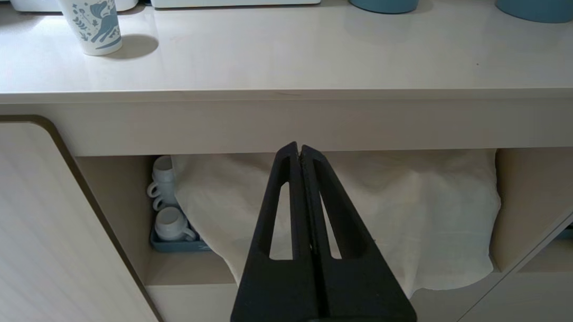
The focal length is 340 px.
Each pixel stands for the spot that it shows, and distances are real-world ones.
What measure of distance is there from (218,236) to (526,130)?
0.562 m

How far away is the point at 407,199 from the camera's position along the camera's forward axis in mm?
716

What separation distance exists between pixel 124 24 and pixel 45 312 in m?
0.666

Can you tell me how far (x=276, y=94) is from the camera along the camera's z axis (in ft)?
1.332

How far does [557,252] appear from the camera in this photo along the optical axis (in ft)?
2.777

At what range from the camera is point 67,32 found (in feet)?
1.616

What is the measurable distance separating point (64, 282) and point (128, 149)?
39.9 centimetres

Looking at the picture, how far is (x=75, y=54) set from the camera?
447 mm

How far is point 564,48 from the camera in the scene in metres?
0.512

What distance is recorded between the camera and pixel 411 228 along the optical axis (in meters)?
0.737

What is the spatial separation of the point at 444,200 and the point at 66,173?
0.696 meters

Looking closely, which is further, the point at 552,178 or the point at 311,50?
the point at 552,178

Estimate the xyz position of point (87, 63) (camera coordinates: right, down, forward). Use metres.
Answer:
(-0.254, -0.126, 0.433)

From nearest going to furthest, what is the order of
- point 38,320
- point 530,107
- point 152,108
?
point 152,108 → point 530,107 → point 38,320

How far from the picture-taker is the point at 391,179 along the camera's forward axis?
0.709m

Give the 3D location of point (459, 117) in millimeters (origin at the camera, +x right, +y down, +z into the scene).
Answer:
(223, -55, 455)

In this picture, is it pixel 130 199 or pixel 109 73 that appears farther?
pixel 130 199

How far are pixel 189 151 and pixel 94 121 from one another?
122mm

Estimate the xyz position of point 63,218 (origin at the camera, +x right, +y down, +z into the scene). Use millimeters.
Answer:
(-353, 90, 527)

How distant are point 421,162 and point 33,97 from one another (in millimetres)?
665

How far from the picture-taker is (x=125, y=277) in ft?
2.167

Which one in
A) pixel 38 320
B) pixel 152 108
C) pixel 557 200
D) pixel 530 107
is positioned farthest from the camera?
pixel 38 320
